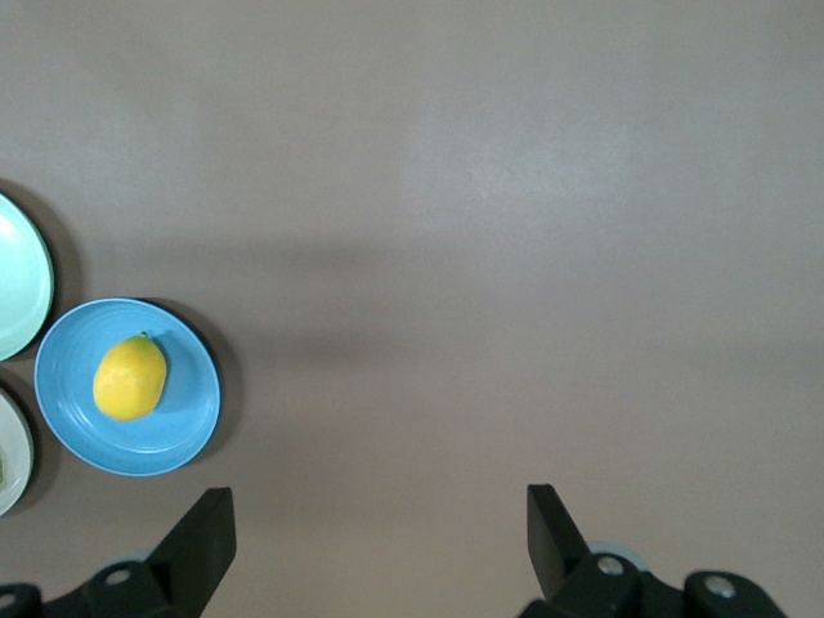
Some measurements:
0.12 m wide hole, the yellow lemon pass or not
Answer:
Yes.
Please determine how far apart the blue plate near 184,419 and the empty mint-green plate near 16,290 are. Give it in m.
Answer:
~0.219 m.
